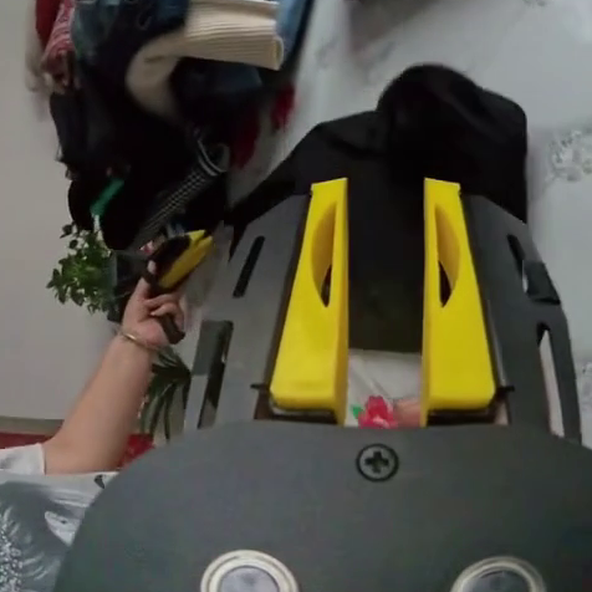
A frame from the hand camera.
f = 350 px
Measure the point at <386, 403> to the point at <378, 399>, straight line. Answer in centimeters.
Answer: 0.9 cm
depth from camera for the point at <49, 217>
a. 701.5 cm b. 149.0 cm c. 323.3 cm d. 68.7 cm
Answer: b.
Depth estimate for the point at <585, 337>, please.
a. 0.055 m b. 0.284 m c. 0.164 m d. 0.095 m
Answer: c.
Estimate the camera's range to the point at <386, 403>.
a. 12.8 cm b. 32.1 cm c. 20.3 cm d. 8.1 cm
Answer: b.
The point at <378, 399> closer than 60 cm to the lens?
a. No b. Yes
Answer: b.
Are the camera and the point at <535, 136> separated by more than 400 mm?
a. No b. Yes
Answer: a.
